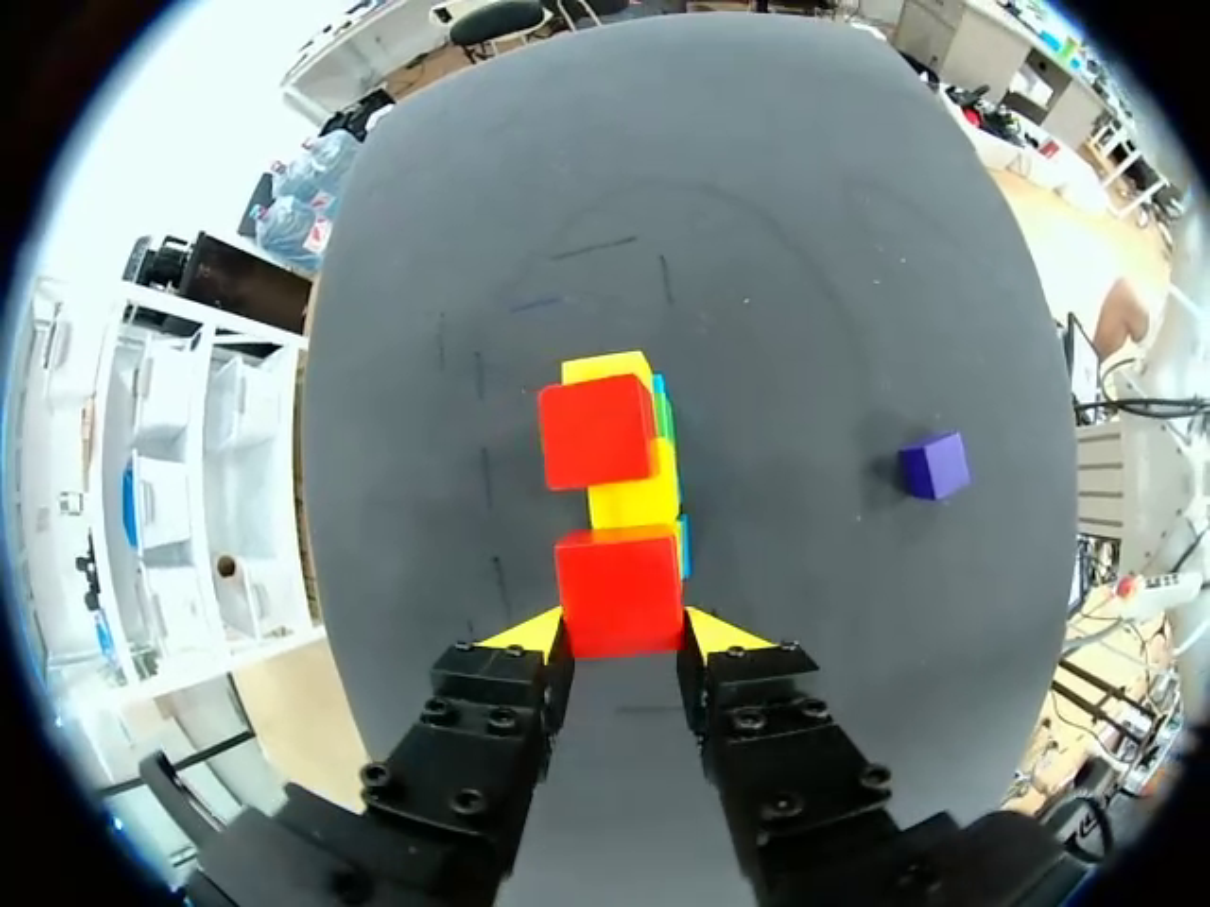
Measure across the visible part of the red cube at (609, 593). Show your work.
Real size ≈ 3.2 cm
Edge pixels: (560, 598), (680, 587)
Size in the image = sqrt((680 - 560)^2 + (598 - 587)^2) = 121 px
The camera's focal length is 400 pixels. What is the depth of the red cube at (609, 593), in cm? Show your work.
Distance = focal length * real size / size in the image = 400 * 3.2 / 121 = 10.6 cm
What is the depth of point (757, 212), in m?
0.218
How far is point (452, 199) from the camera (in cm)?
26.7
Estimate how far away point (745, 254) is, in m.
0.219
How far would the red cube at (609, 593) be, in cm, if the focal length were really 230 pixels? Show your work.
Distance = focal length * real size / size in the image = 230 * 3.2 / 121 = 6.1 cm
